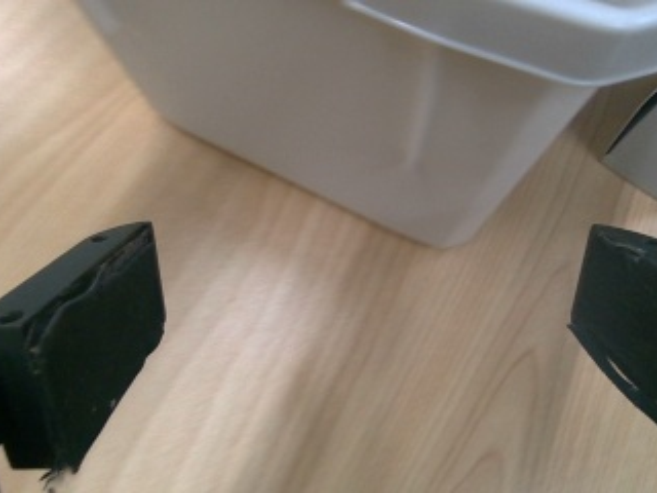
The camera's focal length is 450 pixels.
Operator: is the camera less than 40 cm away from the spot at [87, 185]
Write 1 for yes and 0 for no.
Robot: 1
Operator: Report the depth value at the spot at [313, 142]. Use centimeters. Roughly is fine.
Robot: approximately 15 cm
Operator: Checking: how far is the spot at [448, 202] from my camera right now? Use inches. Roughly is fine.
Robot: approximately 6 in
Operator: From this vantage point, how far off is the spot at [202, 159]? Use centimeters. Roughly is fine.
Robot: approximately 21 cm
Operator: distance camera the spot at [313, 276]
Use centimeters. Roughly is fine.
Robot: approximately 19 cm
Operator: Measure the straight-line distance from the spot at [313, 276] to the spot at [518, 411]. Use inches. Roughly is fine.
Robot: approximately 4 in
